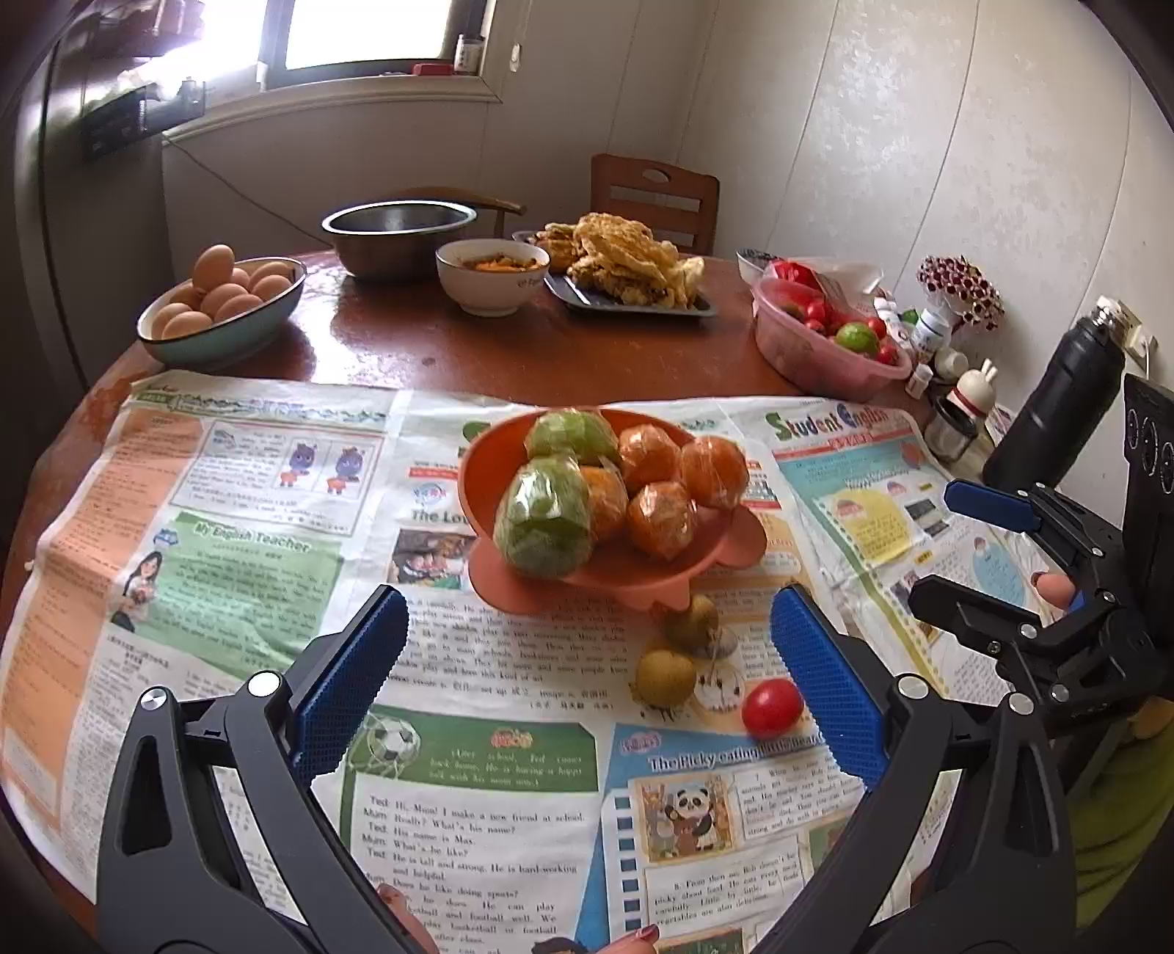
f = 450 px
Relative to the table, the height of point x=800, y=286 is 7 centimetres.
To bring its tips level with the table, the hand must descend 9 centimetres.
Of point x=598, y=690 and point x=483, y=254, point x=598, y=690 is lower.
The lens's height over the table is 20 centimetres.
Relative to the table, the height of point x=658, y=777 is 0 centimetres.
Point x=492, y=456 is 2 centimetres above the table.
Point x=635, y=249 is 6 centimetres above the table.
